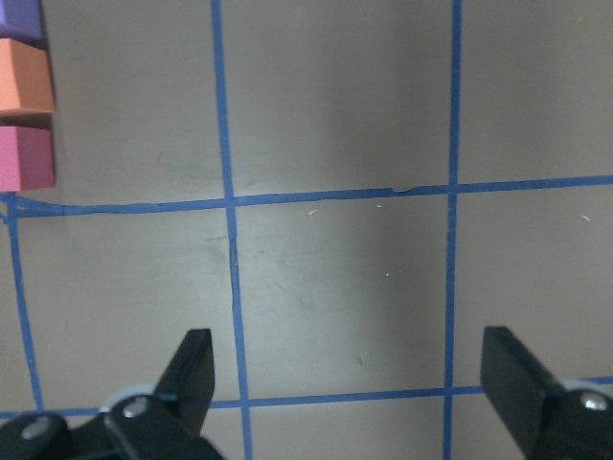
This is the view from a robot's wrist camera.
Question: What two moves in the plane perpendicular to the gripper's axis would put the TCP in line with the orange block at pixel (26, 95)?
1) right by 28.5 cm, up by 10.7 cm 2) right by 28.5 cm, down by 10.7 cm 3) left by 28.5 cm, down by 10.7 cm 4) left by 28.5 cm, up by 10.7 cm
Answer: 4

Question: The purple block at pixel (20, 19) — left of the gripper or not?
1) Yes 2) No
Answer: 1

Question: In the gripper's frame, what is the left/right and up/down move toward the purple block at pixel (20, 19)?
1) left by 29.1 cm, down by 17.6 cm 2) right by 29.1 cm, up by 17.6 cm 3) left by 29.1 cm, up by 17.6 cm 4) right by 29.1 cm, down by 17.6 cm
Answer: 3

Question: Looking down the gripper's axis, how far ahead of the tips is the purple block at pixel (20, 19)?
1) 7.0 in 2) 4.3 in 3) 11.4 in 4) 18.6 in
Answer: 3

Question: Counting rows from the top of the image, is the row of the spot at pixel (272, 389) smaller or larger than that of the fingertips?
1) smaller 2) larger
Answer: 2

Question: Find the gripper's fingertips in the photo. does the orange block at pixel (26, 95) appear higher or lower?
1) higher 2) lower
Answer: 1

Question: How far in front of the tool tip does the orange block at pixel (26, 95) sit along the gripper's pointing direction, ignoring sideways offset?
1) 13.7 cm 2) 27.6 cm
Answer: 2

